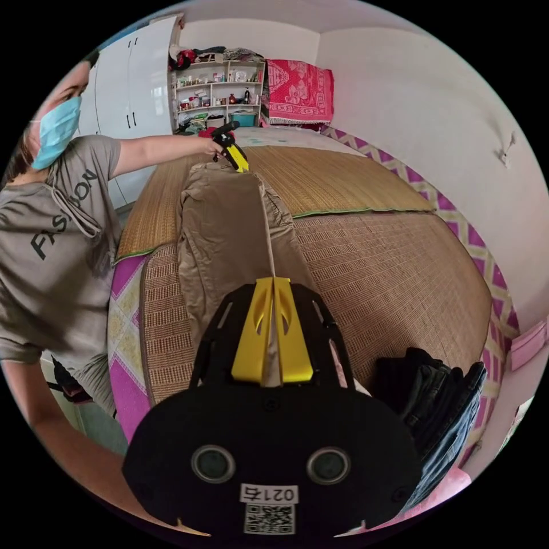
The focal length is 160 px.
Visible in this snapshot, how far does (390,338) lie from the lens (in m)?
0.384

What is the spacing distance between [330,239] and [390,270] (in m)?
0.262

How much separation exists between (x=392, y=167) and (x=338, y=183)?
4.278 ft

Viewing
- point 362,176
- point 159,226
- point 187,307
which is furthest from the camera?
point 362,176

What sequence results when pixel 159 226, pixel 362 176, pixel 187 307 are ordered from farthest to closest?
pixel 362 176 > pixel 159 226 > pixel 187 307

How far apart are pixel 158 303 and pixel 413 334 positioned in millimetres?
775

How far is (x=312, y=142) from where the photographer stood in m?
1.469

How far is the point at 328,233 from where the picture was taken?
585 mm

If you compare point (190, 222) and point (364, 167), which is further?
point (364, 167)

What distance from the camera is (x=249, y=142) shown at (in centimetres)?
121.8

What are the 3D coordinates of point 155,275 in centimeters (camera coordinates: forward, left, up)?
(42.2, 37.6, 1.5)

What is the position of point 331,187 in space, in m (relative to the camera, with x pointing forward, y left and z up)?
(0.791, -0.307, 0.518)

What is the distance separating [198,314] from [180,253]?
206 millimetres

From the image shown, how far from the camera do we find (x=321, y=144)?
4.780 ft

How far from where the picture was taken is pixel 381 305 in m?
0.442

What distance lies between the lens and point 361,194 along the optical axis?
812mm

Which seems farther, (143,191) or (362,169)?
(362,169)

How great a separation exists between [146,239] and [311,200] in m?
0.722

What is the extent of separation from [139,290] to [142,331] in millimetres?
133

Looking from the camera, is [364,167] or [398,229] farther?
[364,167]

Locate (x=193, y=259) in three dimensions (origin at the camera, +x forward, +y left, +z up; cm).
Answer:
(43.5, 24.5, 6.1)

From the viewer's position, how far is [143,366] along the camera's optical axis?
0.938 feet

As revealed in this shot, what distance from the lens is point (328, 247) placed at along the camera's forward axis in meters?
0.540
